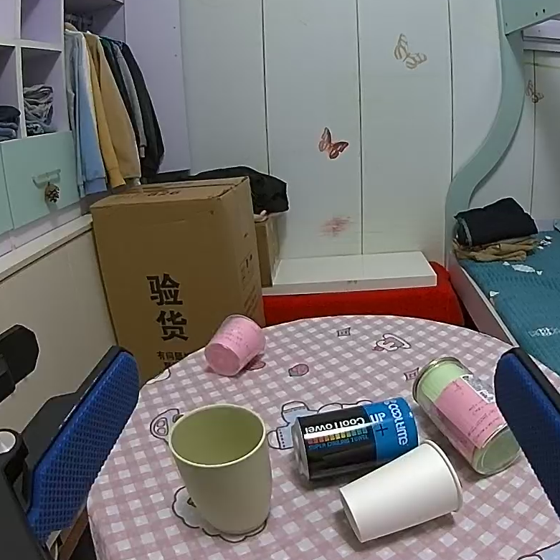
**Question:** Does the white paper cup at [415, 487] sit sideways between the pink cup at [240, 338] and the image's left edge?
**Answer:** no

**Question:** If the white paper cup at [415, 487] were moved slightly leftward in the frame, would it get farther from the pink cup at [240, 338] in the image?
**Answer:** no

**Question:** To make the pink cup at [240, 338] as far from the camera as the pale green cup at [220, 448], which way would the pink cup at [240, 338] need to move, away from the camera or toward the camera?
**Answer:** toward the camera

